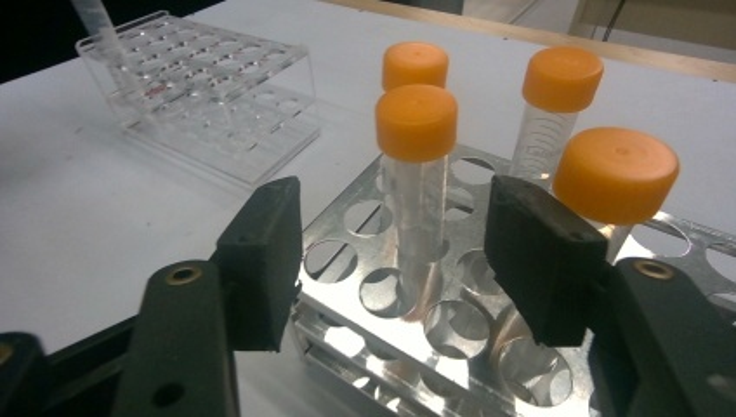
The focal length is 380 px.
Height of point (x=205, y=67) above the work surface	2.7 in.
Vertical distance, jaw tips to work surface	3.7 in.
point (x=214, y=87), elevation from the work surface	2.7 in.
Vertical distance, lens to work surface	7.1 in.
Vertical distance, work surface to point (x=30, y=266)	0.0 in.
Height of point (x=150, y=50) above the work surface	2.8 in.
